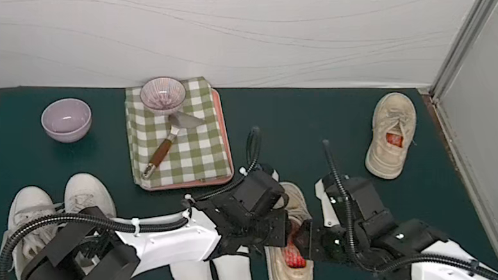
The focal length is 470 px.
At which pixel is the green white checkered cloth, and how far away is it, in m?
(197, 154), 1.105 m
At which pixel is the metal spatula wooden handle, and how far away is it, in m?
(178, 120), 1.183 m
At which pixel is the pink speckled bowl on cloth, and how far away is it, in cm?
(159, 94), 119.2 cm
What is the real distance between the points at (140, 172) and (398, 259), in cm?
60.7
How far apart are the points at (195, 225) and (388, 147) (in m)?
0.58
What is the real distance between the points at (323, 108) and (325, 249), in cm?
51.0
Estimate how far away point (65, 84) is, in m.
1.23
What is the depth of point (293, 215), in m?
0.91
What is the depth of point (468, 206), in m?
1.04
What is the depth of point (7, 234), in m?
0.89
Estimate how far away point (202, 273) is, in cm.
90.4
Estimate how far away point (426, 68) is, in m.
1.21
